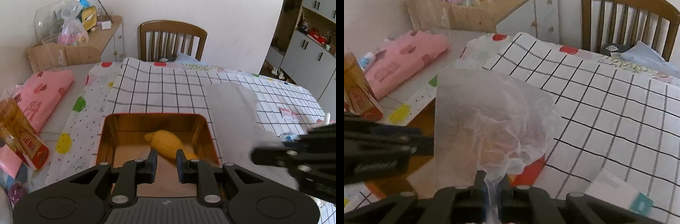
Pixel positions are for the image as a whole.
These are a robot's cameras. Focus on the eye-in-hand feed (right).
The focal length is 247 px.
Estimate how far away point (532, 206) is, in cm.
8.2
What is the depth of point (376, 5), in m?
0.666
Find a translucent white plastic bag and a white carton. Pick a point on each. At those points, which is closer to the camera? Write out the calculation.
Translucent white plastic bag: at (497, 118), depth ≈ 15.9 cm
White carton: at (620, 191), depth ≈ 26.1 cm
Comparison: 15.9 < 26.1
Answer: translucent white plastic bag
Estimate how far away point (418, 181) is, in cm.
30.9
